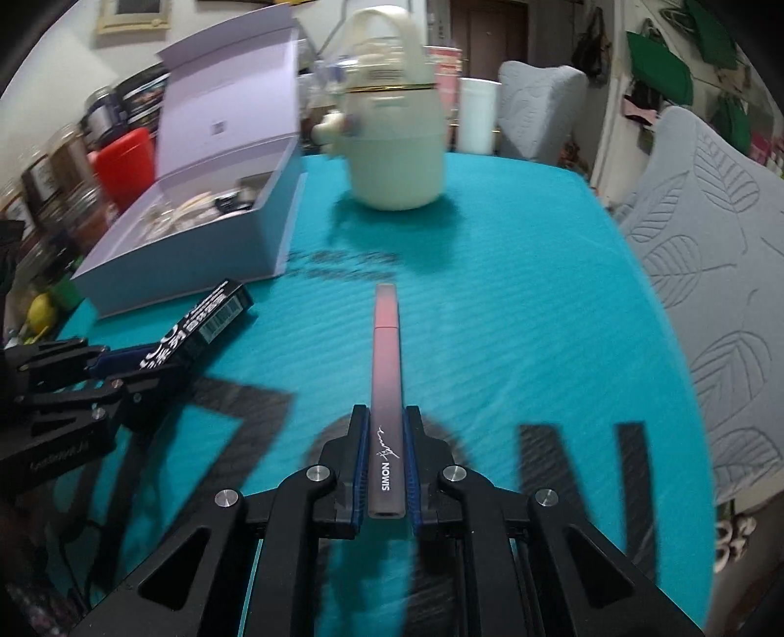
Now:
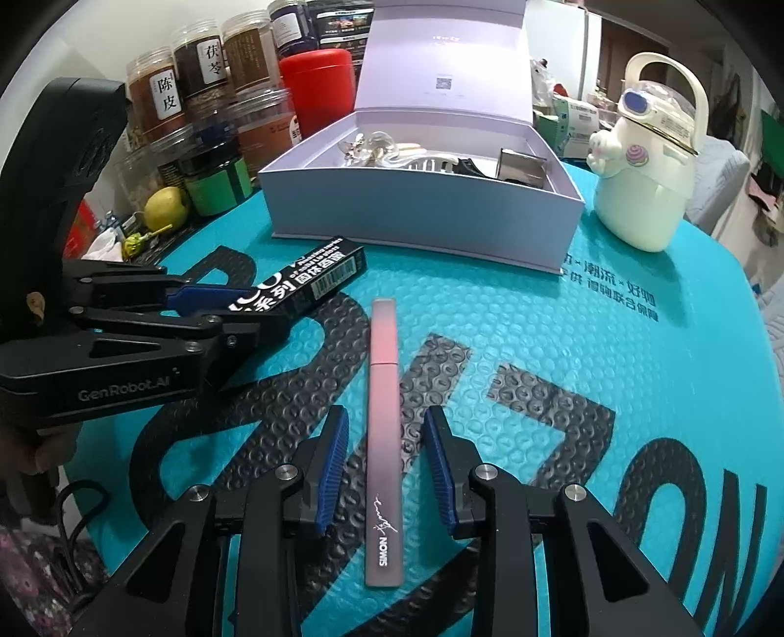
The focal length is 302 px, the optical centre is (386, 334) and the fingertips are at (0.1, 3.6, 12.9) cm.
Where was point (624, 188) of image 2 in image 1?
[357, 160]
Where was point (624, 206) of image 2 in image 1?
[362, 177]
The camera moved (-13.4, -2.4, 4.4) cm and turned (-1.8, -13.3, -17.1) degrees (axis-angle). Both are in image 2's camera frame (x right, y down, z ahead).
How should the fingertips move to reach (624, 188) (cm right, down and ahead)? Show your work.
In image 1: (357, 160)
Lens distortion: too large to triangulate
Depth by eye ≈ 17.6 cm
Right of the camera ≈ 20.5 cm
Down from the camera ≈ -12.6 cm
From the fingertips = (right, down, depth) - fingertips = (20.5, -12.6, 17.6) - (0.1, 3.6, 12.9) = (20.4, -16.2, 4.7) cm
Would the fingertips close on that exact spot? no
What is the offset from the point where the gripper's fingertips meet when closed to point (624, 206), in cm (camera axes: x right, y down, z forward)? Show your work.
In image 1: (362, 177)
Lens distortion: too large to triangulate
Depth by eye ≈ 18.4 cm
Right of the camera ≈ 20.9 cm
Down from the camera ≈ -11.2 cm
From the fingertips = (right, down, depth) - fingertips = (20.9, -11.2, 18.4) - (0.1, 3.6, 12.9) = (20.8, -14.8, 5.5) cm
Would the fingertips close on that exact spot? no
